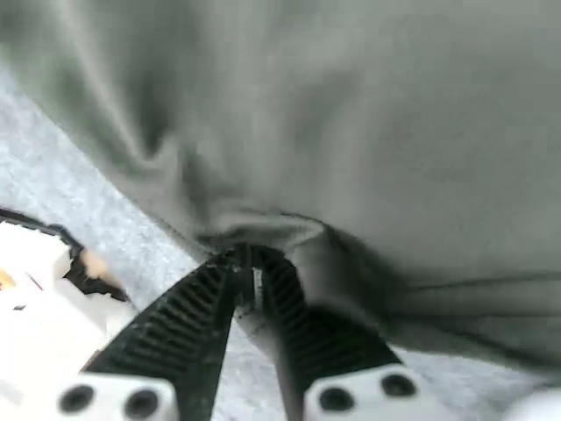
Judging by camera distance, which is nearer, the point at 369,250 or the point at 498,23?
the point at 498,23

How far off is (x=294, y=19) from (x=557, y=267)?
0.092m

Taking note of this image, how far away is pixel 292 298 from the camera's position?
106 millimetres

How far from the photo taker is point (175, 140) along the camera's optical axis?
135mm

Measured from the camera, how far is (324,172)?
0.382 ft

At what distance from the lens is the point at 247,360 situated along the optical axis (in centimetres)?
22.7

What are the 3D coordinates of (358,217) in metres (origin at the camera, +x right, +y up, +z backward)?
(0.025, -0.004, -0.120)

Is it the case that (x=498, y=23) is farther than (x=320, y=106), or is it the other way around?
(x=320, y=106)

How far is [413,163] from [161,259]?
0.133m

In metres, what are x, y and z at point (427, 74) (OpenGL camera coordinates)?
(0.034, 0.029, -0.090)

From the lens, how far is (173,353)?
0.288ft

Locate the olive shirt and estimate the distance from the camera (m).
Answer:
(368, 132), 0.103 m

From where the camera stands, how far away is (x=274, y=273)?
0.118m

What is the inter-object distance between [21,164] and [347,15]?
17.2 centimetres

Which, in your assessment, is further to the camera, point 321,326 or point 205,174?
point 205,174

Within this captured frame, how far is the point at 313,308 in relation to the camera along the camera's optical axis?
0.102 metres

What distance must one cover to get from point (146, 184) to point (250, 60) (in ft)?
0.221

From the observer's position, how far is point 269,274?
117mm
